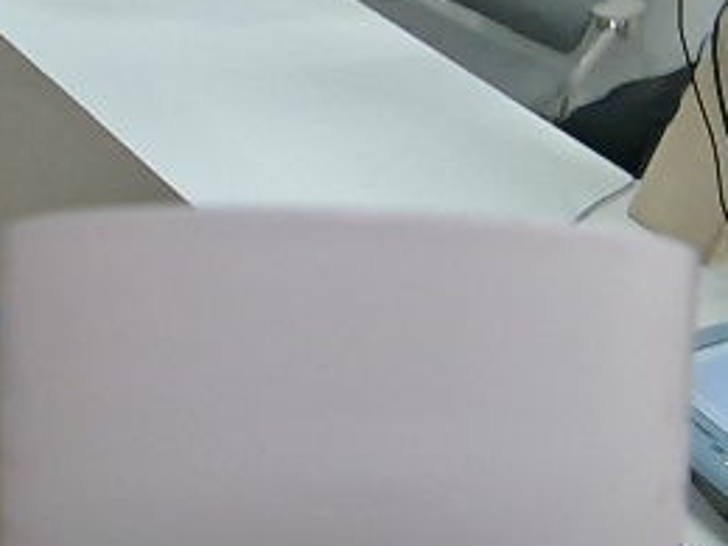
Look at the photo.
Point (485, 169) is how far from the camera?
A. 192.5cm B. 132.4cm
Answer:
B. 132.4cm
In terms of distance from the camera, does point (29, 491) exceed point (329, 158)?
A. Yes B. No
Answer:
B. No
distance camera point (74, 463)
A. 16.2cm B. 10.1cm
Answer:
A. 16.2cm
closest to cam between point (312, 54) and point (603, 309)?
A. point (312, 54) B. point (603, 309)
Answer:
B. point (603, 309)
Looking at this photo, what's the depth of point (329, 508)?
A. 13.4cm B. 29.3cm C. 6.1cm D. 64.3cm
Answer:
A. 13.4cm
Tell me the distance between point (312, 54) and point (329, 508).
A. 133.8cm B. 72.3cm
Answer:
A. 133.8cm
